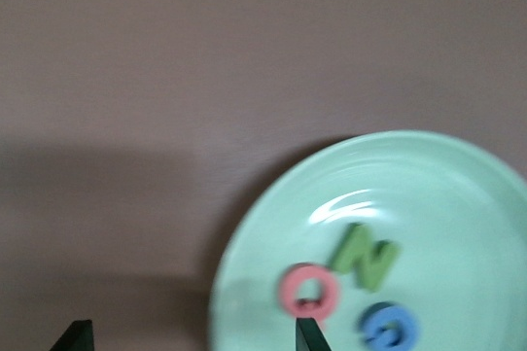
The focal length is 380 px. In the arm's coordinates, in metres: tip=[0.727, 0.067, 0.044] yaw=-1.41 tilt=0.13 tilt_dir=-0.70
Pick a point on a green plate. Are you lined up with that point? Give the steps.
Green plate: at (429, 192)
Going straight down, the gripper lands at: (190, 297)
Offset right in the picture ~ 0.136 m
Offset up in the picture ~ 0.055 m
Picture right, in the arm's axes = (cos(yaw), sin(yaw)) = (cos(-1.41), sin(-1.41)) = (0.160, -0.987)
Picture up, in the arm's axes = (-sin(yaw), cos(yaw)) = (0.987, 0.160)
Move = offset right * picture right + offset up * picture up = 0.136 * (0.160, -0.987) + 0.055 * (0.987, 0.160) = (0.076, -0.125) m
New position = tip + move = (0.727, 0.067) + (0.076, -0.125) = (0.803, -0.058) m
Distance to move = sqrt(0.076**2 + (-0.125)**2) = 0.146 m
Lined up (within 0.02 m)? 0.146 >= 0.02, so no
